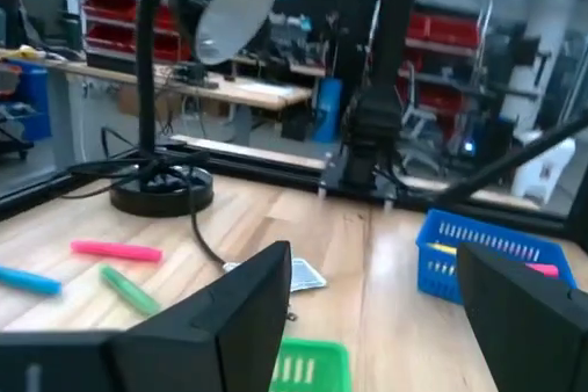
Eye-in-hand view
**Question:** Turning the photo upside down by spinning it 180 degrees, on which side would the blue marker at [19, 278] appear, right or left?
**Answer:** right

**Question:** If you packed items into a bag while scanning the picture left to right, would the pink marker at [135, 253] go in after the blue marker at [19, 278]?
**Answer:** yes

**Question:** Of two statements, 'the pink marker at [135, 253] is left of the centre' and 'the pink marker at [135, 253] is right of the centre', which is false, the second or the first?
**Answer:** the second

